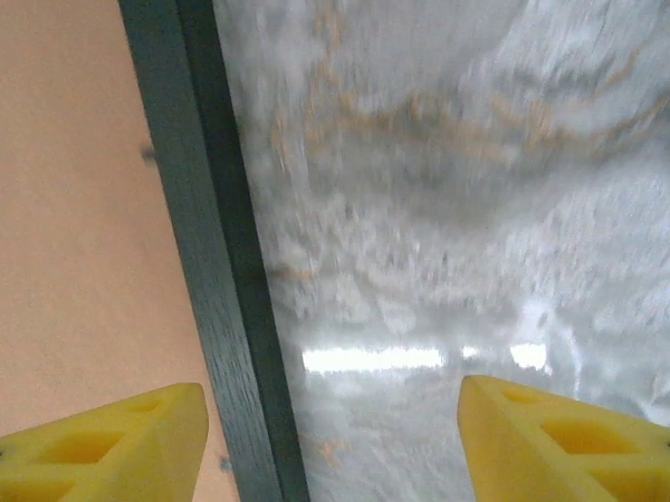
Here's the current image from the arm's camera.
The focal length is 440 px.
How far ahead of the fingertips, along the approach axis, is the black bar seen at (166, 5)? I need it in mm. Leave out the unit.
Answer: 71
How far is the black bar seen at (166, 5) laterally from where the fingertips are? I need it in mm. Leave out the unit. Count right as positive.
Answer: -46
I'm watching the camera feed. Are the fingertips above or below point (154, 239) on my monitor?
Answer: below
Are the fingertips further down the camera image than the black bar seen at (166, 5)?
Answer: yes
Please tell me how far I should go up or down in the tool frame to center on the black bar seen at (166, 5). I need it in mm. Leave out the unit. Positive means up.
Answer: 79
